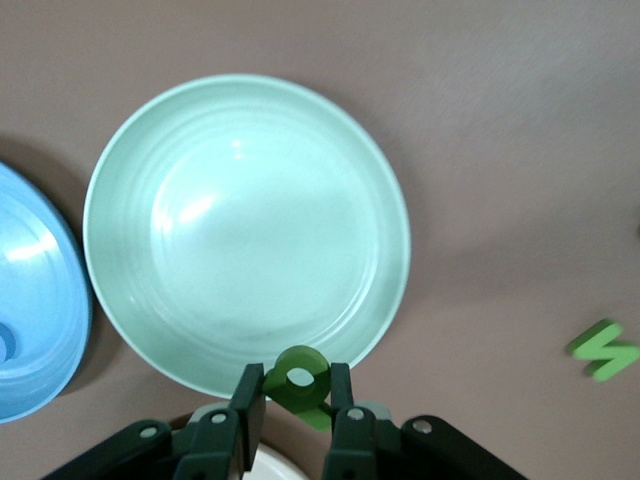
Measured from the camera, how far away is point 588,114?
225mm

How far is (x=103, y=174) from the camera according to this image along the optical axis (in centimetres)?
23.0

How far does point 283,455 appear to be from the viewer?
0.949 feet

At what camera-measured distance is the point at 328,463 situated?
8.8cm

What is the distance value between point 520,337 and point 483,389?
0.044m

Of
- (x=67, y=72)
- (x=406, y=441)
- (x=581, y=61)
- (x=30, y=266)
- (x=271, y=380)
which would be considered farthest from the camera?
(x=30, y=266)

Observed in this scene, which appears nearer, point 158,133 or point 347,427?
point 347,427

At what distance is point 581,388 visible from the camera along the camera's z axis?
259 mm

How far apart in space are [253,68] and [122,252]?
14.4 cm

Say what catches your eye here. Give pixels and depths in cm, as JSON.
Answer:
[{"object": "green letter", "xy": [300, 377], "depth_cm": 15.1}]

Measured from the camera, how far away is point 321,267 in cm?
25.1

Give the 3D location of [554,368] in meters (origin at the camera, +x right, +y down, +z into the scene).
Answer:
(0.156, 0.085, 0.258)

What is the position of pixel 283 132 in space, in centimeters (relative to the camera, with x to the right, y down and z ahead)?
(-2.3, -6.6, 23.6)

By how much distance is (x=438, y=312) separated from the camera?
257 mm

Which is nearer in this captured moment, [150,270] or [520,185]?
[520,185]

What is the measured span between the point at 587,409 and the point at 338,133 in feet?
0.819

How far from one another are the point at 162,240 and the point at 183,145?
0.065 meters

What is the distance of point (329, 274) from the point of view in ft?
0.825
